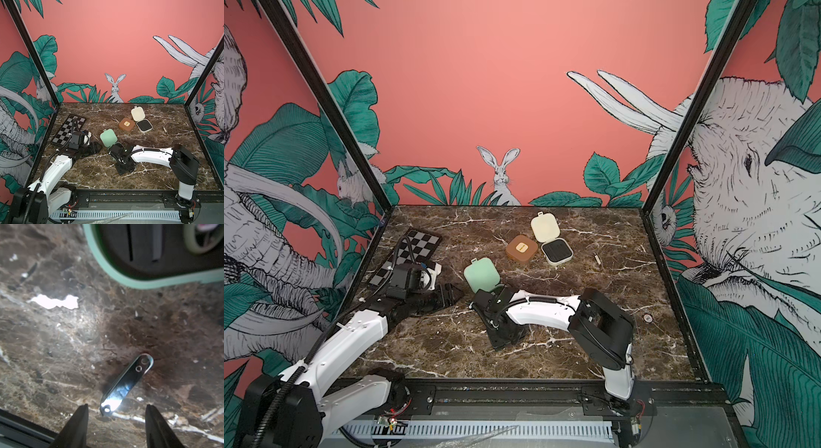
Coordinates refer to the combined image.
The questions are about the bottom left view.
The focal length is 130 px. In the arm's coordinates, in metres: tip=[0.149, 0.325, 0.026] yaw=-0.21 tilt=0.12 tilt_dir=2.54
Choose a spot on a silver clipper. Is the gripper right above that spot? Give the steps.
Silver clipper: pixel (127, 382)
Going straight down, the gripper lands at: (117, 405)
Offset right in the image: about 0.007 m
Offset up in the image: about 0.019 m
Image right, in the arm's axes = (cos(yaw), sin(yaw)) = (cos(-0.21), sin(-0.21)) = (0.978, -0.208)
Image up, in the arm's axes = (-sin(yaw), cos(yaw)) = (0.208, 0.978)
Move = offset right * image right + offset up * image up = 0.007 * (0.978, -0.208) + 0.019 * (0.208, 0.978) = (0.011, 0.017) m
Target = tip + move = (0.149, 0.325) + (0.011, 0.017) = (0.160, 0.342) m
Length of the move = sqrt(0.011^2 + 0.017^2) = 0.02025 m
Lined up (within 0.02 m)? 0.02025 >= 0.02, so no
